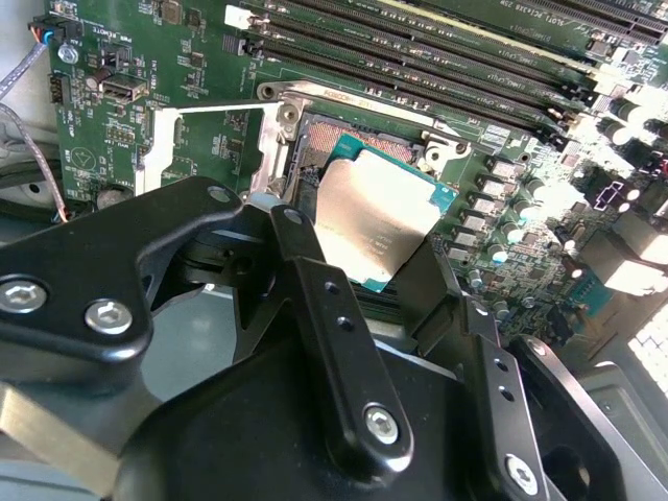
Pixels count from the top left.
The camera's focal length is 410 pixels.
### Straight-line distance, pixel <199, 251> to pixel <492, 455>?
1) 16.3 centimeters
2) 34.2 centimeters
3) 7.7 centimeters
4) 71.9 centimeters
3

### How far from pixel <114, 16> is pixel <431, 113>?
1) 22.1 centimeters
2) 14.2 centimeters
2

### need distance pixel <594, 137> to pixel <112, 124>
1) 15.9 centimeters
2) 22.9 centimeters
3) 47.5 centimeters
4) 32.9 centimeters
2

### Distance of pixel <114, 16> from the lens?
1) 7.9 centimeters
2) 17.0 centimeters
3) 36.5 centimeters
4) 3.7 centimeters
2

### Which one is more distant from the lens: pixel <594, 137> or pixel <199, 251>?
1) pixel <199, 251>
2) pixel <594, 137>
2

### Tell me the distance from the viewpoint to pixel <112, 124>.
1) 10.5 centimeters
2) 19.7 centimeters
2

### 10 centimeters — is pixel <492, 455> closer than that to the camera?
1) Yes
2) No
1

